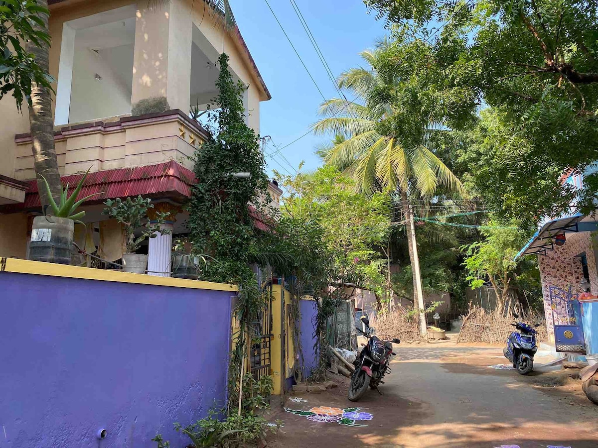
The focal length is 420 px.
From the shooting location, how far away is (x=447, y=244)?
24438 mm

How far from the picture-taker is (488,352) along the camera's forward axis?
46.6ft

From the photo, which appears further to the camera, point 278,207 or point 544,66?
point 278,207

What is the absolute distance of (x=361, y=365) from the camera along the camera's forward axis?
7129mm

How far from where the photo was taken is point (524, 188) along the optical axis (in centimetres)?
650

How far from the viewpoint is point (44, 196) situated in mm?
5262

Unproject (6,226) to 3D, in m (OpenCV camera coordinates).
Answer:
(-4.98, 0.04, 7.20)

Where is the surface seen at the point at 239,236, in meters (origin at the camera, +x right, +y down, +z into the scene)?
(-0.93, 0.19, 6.61)

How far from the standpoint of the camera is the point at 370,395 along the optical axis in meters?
7.47

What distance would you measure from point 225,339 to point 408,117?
441 centimetres

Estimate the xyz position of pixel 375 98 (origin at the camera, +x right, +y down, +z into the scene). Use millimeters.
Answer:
(2105, -3426, 11562)

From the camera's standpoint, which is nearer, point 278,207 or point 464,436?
point 464,436

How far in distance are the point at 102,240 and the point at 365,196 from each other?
1340 centimetres

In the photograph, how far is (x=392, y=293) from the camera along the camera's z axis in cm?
2278

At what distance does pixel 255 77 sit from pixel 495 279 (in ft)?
50.8

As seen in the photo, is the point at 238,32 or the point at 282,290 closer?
the point at 282,290

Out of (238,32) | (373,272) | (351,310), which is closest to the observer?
(238,32)

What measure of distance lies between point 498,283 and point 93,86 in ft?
65.6

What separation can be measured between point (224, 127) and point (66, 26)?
3.67 meters

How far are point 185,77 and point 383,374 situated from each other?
20.6 ft

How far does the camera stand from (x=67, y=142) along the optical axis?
7266 millimetres

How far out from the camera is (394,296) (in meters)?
25.2

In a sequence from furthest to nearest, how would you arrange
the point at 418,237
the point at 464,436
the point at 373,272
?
the point at 418,237 → the point at 373,272 → the point at 464,436
